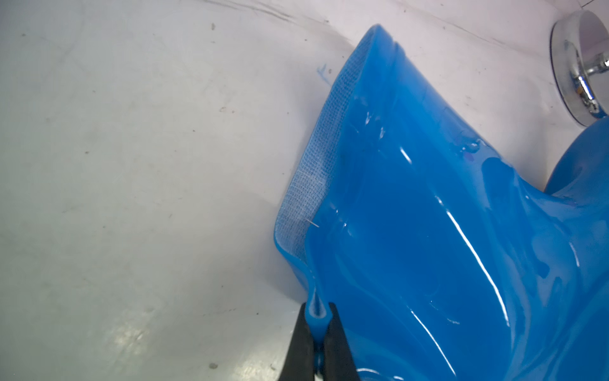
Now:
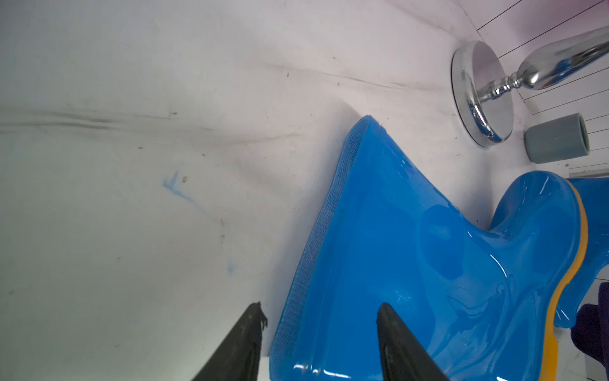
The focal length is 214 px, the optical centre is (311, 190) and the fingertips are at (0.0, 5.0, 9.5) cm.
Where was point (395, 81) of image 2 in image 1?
[494, 37]
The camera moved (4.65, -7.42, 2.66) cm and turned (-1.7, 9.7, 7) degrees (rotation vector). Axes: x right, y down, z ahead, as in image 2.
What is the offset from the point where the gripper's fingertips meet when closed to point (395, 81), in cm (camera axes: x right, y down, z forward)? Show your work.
Same point in image 1: (494, 37)
Lens distortion: small
With the camera's turn undone = (494, 37) rotated by (1.7, -9.7, -7) degrees = (424, 28)
Disparity in y = 28 - 81 = -53 px
Pixels from centre = 28 - 190 = -162 px
Depth = (focal length · move down - pixels from centre · move ahead) / disparity = (214 · (-7.42) - (-162) · 2.66) / (-53) = (-1587.88 - (-430.92)) / (-53) = -1156.96 / (-53) = 21.8 cm
Right of the camera ≈ 8.6 cm
Down from the camera ≈ -10.4 cm
Offset = (right, down, depth) - fingertips = (8.6, -10.4, 21.8) - (0.0, 5.0, 9.5) = (8.6, -15.4, 12.3) cm
Would closing now pinch that exact spot? no
